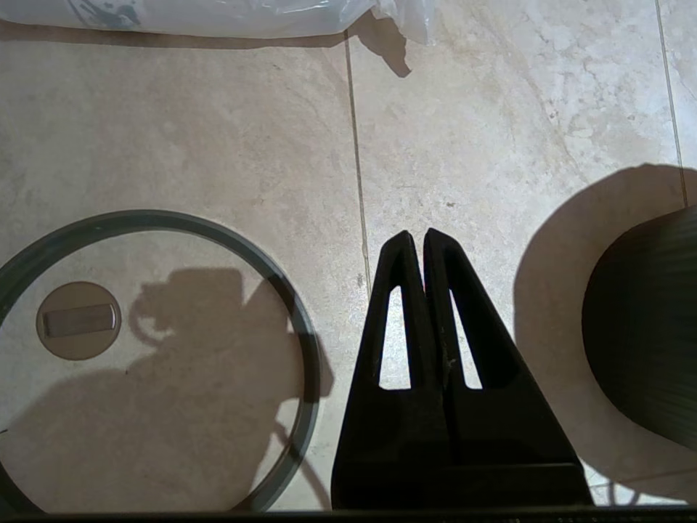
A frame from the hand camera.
Q: Tell which is farther away: the black ribbed bin located at <696, 327> or the surface at <499, 84>.
A: the black ribbed bin located at <696, 327>
B: the surface at <499, 84>
A: B
Q: If I'm looking through this camera, how far away is the surface at <370, 160>?
A: 39.6 centimeters
B: 20.5 centimeters
C: 10.7 centimeters
D: 5.5 centimeters
A: A
Q: I'm wondering how far the surface at <204, 131> is from the surface at <370, 160>.
A: 13.6 centimeters
B: 29.2 centimeters
C: 6.3 centimeters
D: 2.9 centimeters
A: A
